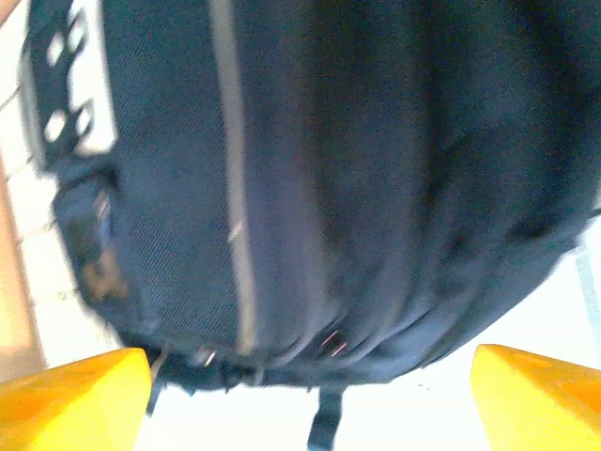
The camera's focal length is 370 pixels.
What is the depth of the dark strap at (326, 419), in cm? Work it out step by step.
Physical size: about 2.1 cm
Edges: (314, 416), (339, 422)
Size in the image = sqrt((339 - 314)^2 + (422 - 416)^2) = 26 px
Distance = focal length * physical size / size in the image = 370 * 2.1 / 26 = 29.9 cm
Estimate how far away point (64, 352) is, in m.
0.543
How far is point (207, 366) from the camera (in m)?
0.284
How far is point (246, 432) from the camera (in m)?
0.349
